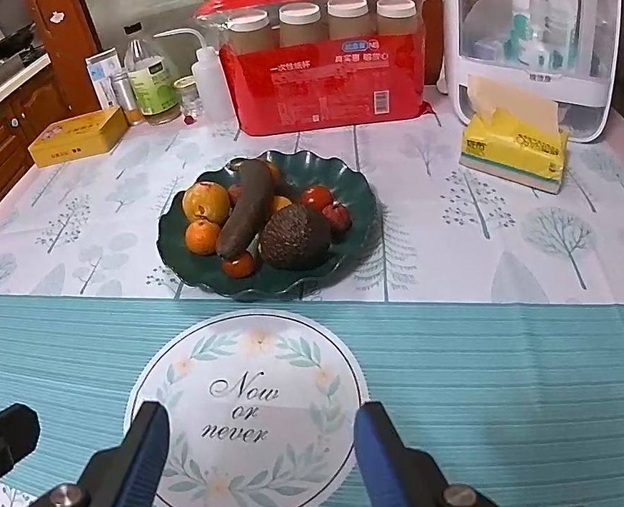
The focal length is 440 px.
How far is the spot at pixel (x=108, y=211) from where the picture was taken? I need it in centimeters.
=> 56.3 centimeters
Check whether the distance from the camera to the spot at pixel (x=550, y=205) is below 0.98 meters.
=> yes
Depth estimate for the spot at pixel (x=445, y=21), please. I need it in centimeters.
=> 54.8 centimeters
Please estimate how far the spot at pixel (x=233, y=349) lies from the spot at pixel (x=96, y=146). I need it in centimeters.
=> 53.0 centimeters
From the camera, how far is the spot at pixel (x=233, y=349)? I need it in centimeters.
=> 37.6 centimeters
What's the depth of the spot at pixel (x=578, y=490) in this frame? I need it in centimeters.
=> 24.6 centimeters
